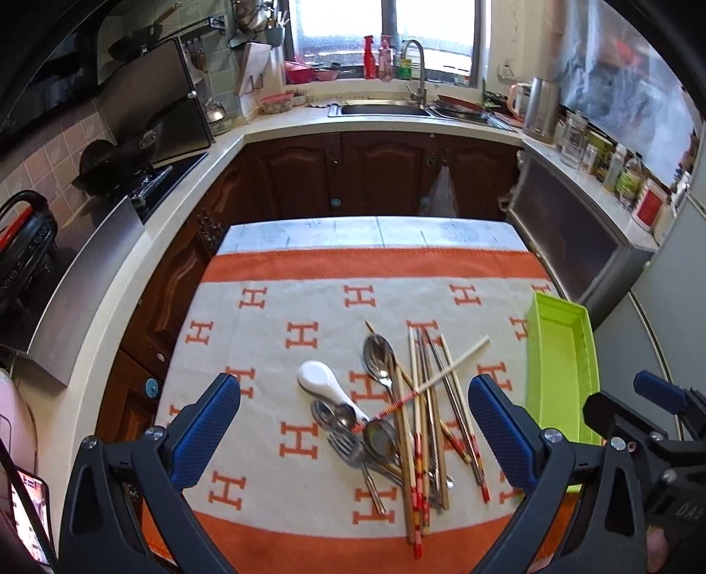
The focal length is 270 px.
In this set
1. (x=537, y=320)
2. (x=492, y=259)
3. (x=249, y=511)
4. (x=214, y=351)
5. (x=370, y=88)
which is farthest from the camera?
(x=370, y=88)

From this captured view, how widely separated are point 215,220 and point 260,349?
0.506m

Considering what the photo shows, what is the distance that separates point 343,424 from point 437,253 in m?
0.344

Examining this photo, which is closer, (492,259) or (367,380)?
(367,380)

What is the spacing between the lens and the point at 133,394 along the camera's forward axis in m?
0.338

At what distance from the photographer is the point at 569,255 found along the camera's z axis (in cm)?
66.4

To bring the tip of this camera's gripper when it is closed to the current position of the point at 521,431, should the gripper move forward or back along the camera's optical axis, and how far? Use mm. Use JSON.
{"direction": "back", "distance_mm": 63}

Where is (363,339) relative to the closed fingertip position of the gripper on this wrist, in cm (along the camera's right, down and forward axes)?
(1.7, 2.1, 24.6)

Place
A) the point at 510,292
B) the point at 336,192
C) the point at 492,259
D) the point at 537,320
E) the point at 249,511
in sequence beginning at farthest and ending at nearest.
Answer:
the point at 336,192 > the point at 492,259 > the point at 510,292 > the point at 537,320 > the point at 249,511

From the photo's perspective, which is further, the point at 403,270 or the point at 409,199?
the point at 409,199

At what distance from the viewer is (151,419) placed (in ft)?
1.224

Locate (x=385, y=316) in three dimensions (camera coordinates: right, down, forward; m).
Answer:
(0.051, 0.025, 0.400)

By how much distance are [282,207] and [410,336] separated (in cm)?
88.1

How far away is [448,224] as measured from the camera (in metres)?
0.556

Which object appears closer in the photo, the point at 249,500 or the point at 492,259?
the point at 249,500

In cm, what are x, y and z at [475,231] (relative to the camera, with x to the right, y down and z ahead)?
(27.3, -15.0, 54.0)

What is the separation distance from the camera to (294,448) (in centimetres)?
28.1

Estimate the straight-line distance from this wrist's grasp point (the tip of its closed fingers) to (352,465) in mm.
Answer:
206

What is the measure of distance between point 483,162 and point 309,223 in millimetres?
808

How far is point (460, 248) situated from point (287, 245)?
34.0 cm

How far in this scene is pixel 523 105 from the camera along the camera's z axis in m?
0.840

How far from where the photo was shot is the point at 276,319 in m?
0.402

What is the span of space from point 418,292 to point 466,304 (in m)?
0.082

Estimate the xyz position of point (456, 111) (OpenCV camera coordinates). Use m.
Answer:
(0.459, -0.817, 0.906)

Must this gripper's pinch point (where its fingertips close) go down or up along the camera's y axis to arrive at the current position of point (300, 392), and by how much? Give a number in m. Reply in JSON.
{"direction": "down", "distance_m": 0.083}

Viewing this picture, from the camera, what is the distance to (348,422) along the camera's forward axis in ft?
0.962

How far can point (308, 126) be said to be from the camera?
0.802m
